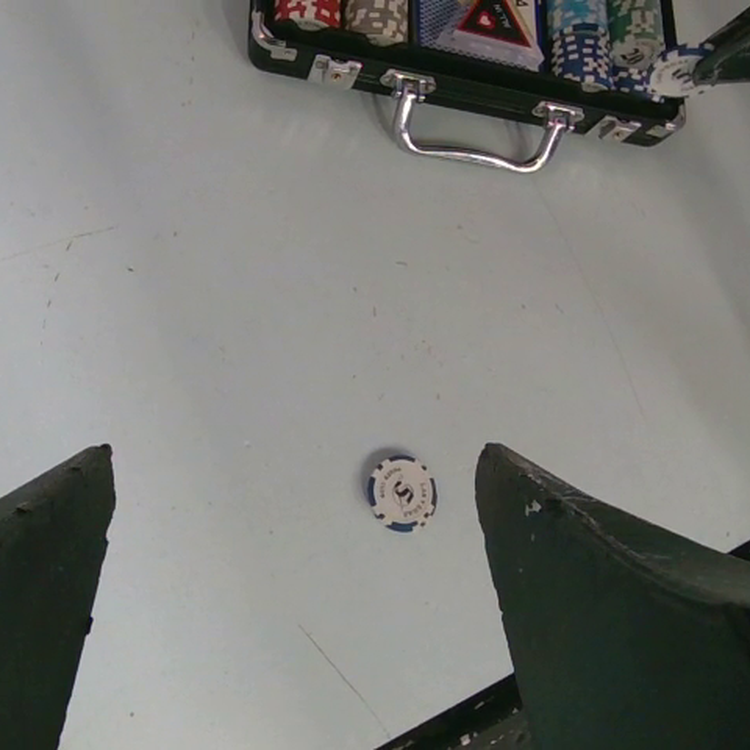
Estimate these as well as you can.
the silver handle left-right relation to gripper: right
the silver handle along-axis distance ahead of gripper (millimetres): 312
